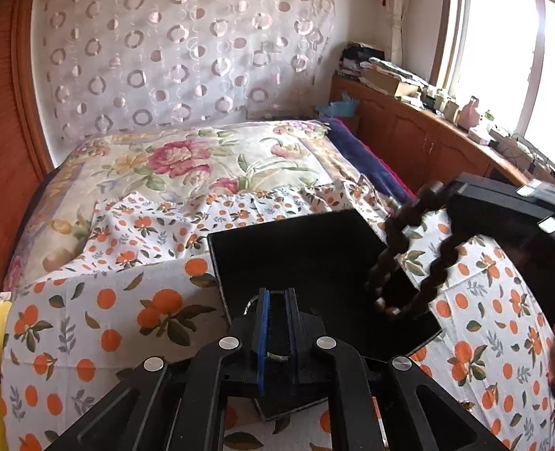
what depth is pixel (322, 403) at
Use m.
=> around 0.137 meters
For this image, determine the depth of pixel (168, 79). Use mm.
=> around 1429 millimeters
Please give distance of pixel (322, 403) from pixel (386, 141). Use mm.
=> around 1711 millimeters
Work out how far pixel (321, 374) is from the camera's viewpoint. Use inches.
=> around 2.6 inches
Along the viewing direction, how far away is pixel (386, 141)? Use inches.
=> around 59.5 inches
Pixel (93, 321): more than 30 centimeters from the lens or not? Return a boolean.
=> false
